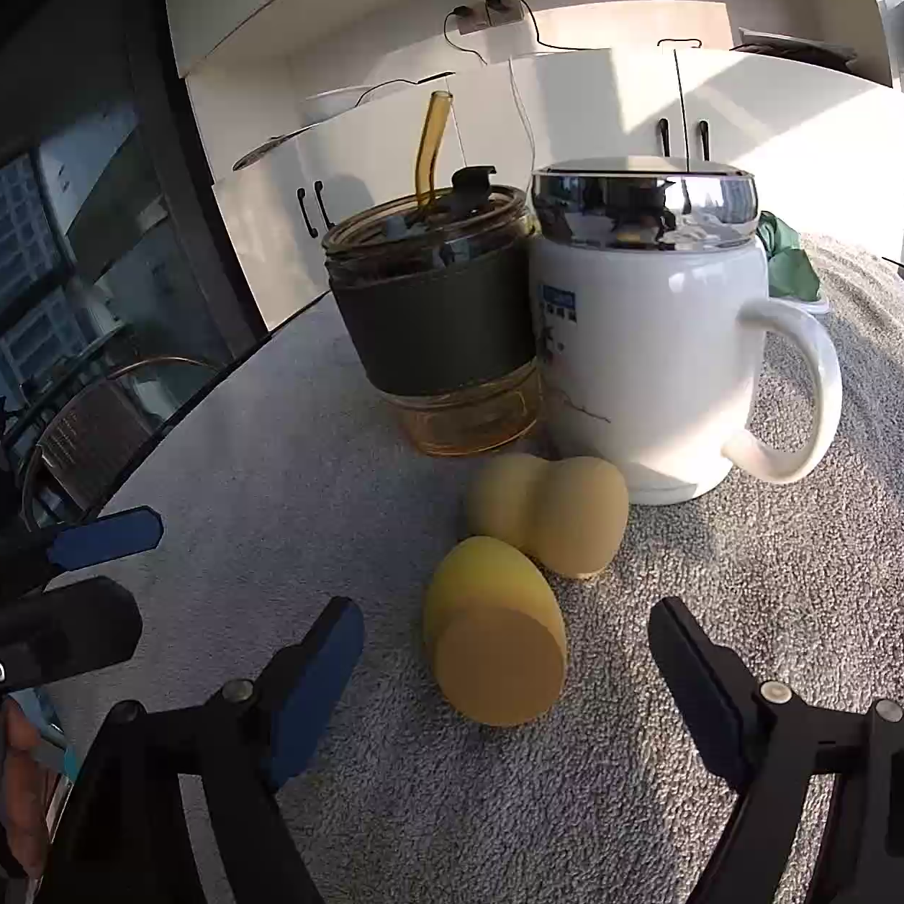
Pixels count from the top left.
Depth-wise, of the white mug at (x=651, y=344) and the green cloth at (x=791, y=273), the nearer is the white mug.
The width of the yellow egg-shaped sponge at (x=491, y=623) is 3.5cm.
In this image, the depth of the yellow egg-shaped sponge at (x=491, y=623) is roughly 10.3cm.
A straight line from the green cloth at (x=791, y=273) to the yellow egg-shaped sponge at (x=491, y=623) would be 29.8cm long.
